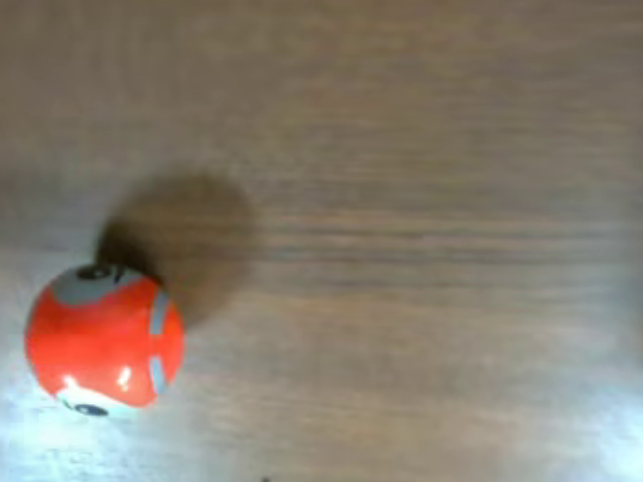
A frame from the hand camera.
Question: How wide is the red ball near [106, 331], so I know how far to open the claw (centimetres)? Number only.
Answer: 5.7

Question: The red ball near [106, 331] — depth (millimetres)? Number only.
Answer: 216

